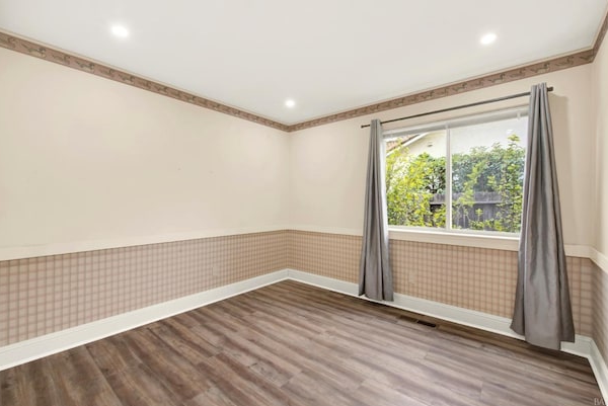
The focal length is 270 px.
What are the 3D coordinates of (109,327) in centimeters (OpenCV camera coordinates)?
(-185, 118, 261)

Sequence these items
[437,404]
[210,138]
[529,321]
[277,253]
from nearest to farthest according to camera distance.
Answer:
[437,404]
[529,321]
[210,138]
[277,253]

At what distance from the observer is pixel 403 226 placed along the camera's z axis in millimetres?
3386

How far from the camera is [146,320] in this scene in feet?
9.38

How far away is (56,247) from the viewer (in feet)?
7.62

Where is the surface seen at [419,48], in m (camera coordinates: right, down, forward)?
(0.96, -1.30, 2.26)

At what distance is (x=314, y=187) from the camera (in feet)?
13.8

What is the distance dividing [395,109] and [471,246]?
1799 mm

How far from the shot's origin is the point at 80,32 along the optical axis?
2085 mm

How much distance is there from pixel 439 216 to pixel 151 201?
3.19m

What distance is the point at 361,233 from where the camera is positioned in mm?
3673

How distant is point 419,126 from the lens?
3.20m

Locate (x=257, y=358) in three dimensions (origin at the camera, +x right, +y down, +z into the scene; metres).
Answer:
(-0.38, 1.28, 2.25)

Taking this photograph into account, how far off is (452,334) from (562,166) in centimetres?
181

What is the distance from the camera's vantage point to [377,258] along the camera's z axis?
334 cm

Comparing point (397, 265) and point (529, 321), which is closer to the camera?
point (529, 321)

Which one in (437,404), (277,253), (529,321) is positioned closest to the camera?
(437,404)

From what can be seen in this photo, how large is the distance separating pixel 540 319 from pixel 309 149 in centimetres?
330

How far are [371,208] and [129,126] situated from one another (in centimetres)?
281

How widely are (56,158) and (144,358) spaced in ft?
6.03

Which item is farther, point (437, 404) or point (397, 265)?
point (397, 265)

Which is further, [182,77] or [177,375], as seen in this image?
[182,77]

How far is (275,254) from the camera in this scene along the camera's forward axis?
14.1 ft
